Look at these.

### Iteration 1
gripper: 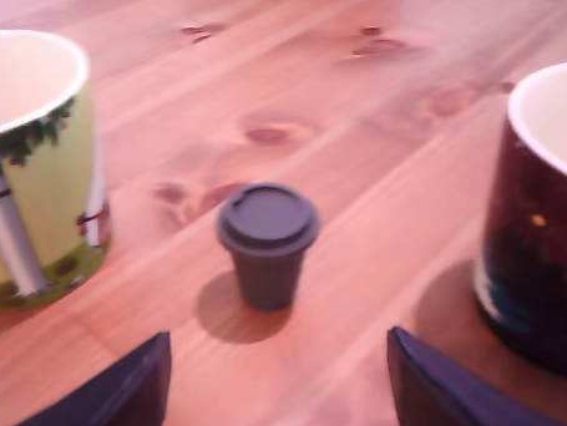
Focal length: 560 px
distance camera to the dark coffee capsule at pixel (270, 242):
0.18 metres

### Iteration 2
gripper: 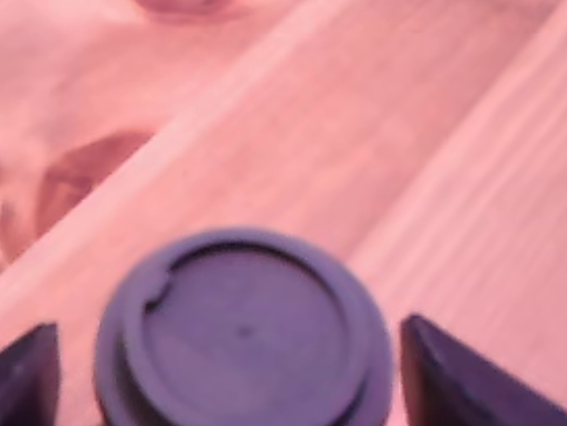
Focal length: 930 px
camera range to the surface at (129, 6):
0.21 metres

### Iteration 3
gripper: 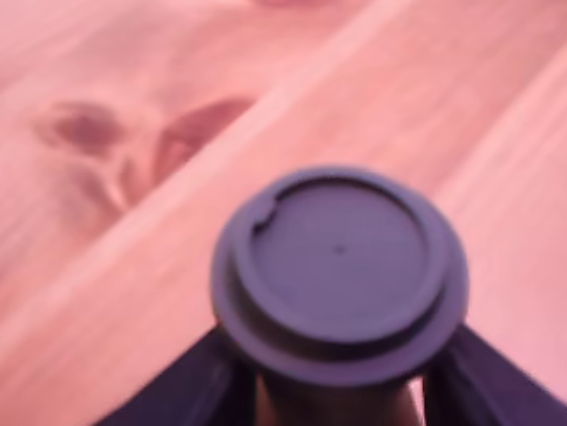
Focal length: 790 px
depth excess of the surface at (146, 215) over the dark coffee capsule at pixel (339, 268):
0.05 metres

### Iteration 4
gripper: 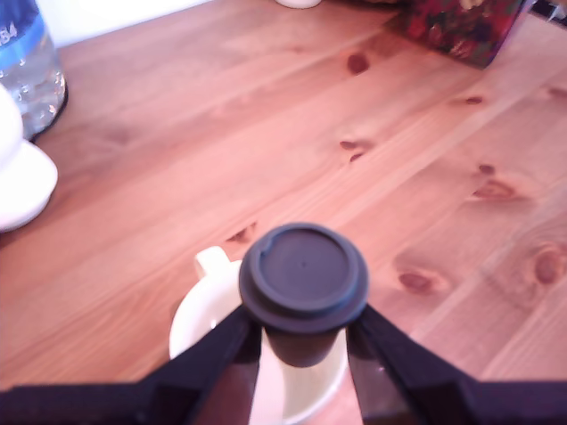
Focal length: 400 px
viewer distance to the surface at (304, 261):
0.11 metres
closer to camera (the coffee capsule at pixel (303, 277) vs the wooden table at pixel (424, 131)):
the coffee capsule
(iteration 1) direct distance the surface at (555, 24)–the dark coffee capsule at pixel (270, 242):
0.33 metres
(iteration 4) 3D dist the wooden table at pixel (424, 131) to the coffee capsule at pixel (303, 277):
0.34 metres
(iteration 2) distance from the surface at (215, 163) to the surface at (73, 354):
0.05 metres
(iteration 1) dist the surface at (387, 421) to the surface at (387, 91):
0.21 metres
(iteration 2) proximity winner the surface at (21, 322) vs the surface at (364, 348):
the surface at (364, 348)
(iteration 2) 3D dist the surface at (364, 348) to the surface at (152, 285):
0.03 metres
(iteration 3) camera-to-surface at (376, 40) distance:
0.19 metres
